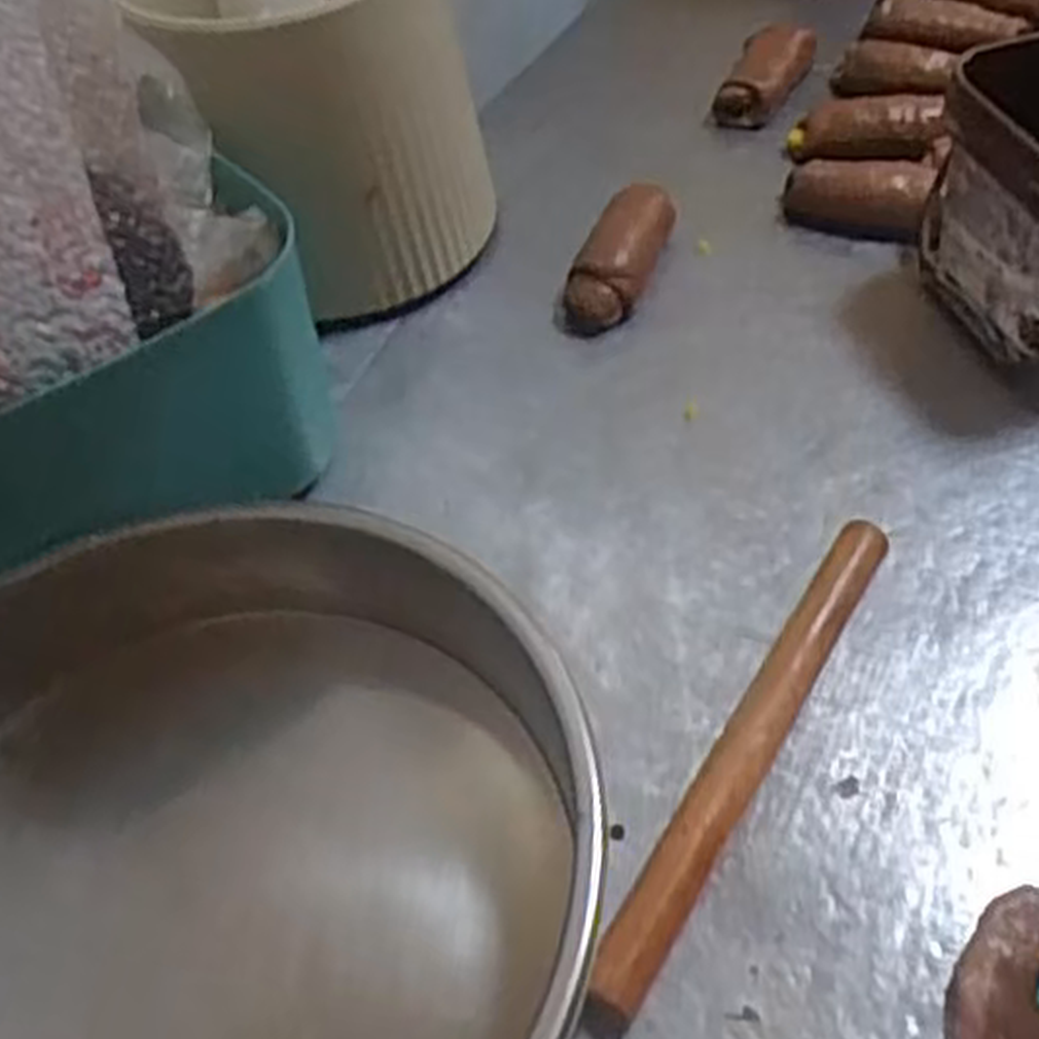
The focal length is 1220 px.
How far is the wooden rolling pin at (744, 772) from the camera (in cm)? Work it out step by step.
Edges: (864, 521), (591, 1030)
Actual size: about 25.2 cm
Size in the image = sqrt((864 - 591)^2 + (1030 - 521)^2) = 578 px
Depth = focal length * actual size / size in the image = 1220 * 25.2 / 578 = 53.2 cm
